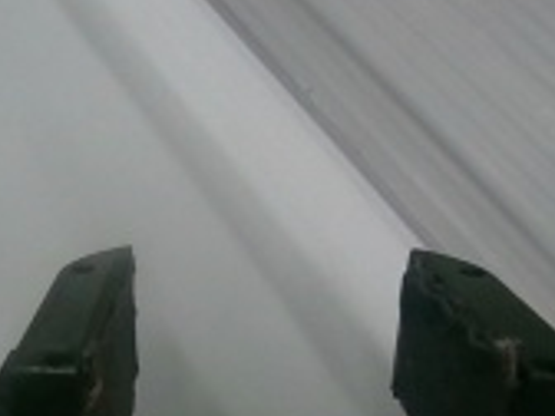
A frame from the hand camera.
Estimate the distance between the camera and the point at [467, 110]. A rough figure will do. Write numbers in words. -> twenty-one centimetres
Which is farther away in this picture, the point at [100, 100] or the point at [4, 411]? -> the point at [100, 100]
Which of these two is further from the camera: the point at [550, 160], the point at [54, 212]? -> the point at [550, 160]
Checking: how far is the point at [107, 226] from my camera right now? A rough figure will do. Write numbers in words. -> sixteen centimetres
